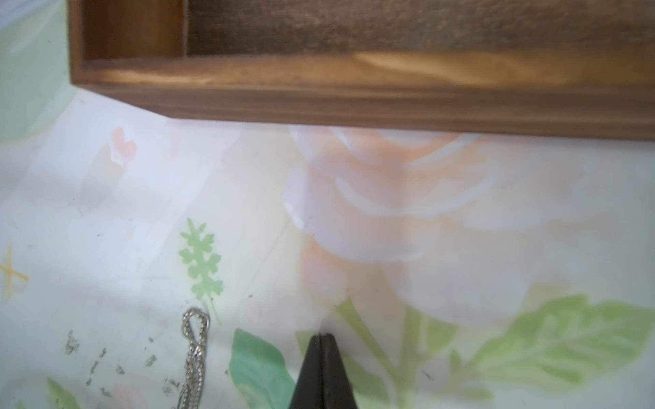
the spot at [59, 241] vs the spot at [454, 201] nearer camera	spot at [454, 201]
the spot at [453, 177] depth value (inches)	3.2
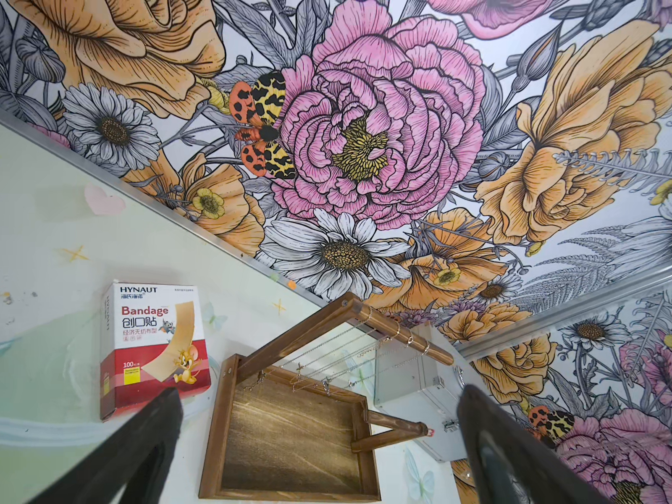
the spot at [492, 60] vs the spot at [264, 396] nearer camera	spot at [492, 60]
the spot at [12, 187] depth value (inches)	12.9
